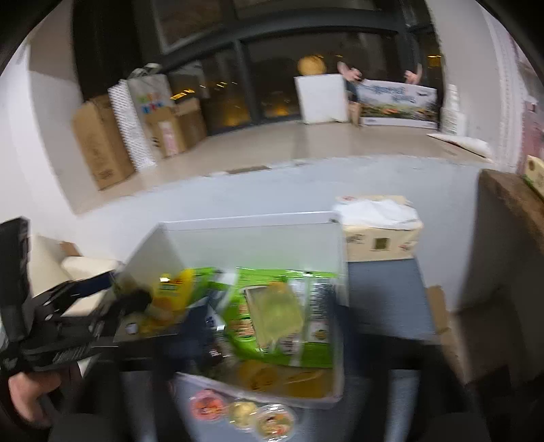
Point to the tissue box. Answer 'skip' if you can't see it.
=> (380,231)
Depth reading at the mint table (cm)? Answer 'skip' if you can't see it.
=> skip
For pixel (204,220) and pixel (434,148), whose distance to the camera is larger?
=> pixel (434,148)
